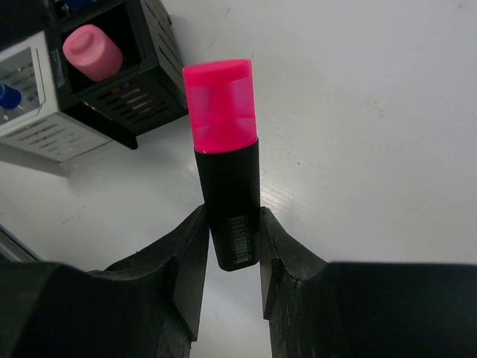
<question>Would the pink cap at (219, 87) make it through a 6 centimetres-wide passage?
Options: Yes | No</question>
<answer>Yes</answer>
